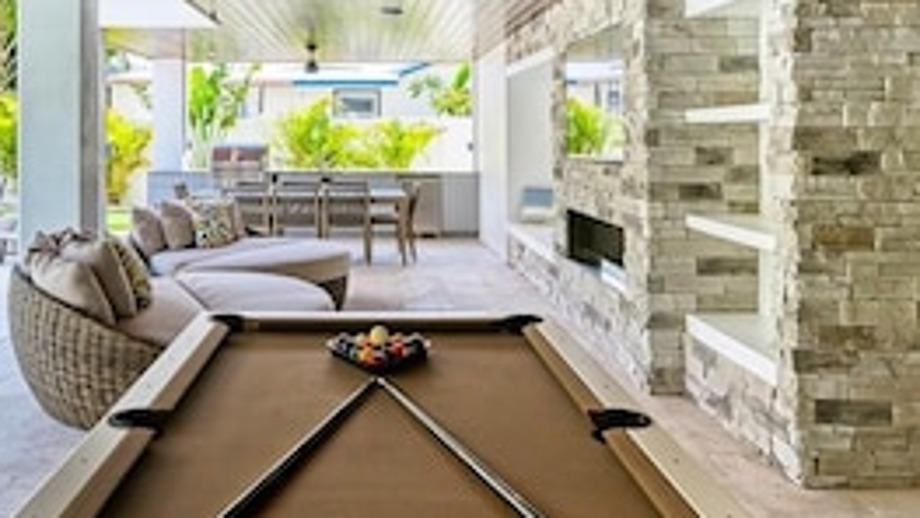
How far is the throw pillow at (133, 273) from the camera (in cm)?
510.4
